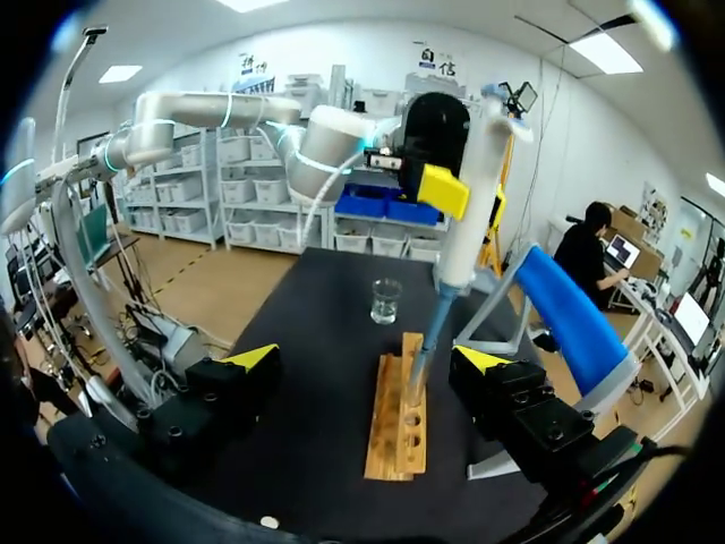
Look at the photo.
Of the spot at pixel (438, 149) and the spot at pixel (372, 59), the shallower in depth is the spot at pixel (438, 149).
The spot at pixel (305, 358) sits 0.43 metres from the camera.
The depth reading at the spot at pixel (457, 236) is 0.15 metres.
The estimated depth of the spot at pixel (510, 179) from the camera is 2.04 metres.
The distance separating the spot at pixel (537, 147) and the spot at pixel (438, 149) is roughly 2.60 metres.
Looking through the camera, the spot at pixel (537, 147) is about 1.82 metres away.
